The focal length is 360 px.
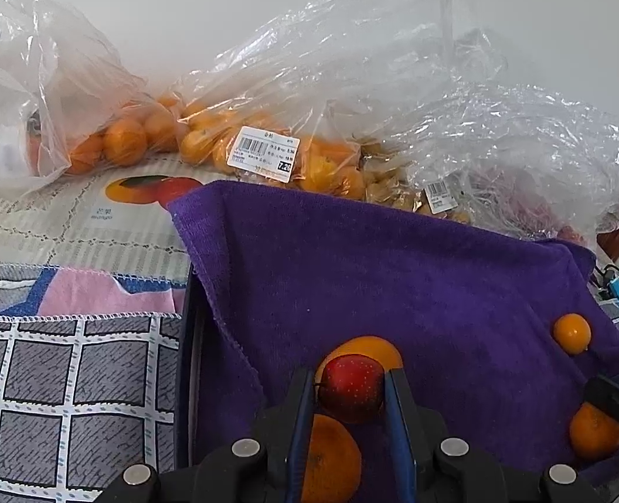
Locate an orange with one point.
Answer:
(595,432)

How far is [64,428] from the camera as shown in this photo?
11.4 cm

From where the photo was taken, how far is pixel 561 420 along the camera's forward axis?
17.6 cm

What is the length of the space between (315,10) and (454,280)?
241 millimetres

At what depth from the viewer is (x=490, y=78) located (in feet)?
1.02

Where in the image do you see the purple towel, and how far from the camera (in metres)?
(413, 291), 0.237 metres

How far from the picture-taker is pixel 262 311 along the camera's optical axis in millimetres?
192

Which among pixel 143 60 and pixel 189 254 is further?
pixel 143 60

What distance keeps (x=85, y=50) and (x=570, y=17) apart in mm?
499

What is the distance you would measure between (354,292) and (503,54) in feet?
1.12

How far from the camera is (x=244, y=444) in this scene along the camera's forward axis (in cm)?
7.5

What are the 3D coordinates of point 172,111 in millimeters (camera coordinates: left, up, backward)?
(124, 127, -291)

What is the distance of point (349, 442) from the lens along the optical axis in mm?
119

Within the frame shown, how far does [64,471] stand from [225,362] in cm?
8.9

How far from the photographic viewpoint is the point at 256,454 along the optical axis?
0.07m

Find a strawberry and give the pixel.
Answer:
(351, 388)

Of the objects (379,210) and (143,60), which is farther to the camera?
(143,60)

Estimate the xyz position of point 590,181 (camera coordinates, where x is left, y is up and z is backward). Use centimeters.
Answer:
(-25.6, 7.4, -25.6)

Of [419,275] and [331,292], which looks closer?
[331,292]

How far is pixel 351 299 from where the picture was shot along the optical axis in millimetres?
216
